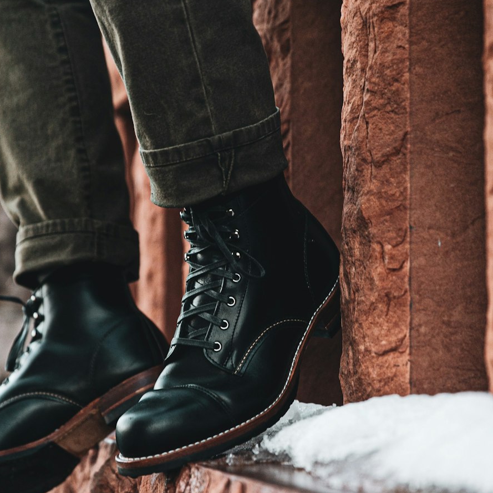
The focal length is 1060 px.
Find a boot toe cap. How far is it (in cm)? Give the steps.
Location: (169, 421)
Edge pixels: (116, 438), (223, 404)
Size in the image = sqrt((223 - 116)^2 + (438 - 404)^2) = 112 px
Actual size: about 10.1 cm
Depth = focal length * actual size / size in the image = 1060 * 10.1 / 112 = 95.6 cm
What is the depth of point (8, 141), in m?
1.270
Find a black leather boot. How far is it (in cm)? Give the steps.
Location: (236, 330)
Edge pixels: (166, 469), (296, 200)
Size in the image = sqrt((296 - 166)^2 + (469 - 200)^2) = 299 px
Actual size: about 29.4 cm
Depth = focal length * actual size / size in the image = 1060 * 29.4 / 299 = 104.2 cm
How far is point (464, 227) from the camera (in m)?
0.973
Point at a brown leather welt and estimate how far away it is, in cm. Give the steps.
Location: (248, 424)
Edge pixels: (123, 469), (338, 296)
Size in the image = sqrt((338 - 123)^2 + (469 - 296)^2) = 276 px
Actual size: about 25.0 cm
Depth = focal length * actual size / size in the image = 1060 * 25.0 / 276 = 96.0 cm
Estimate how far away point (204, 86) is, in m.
1.004
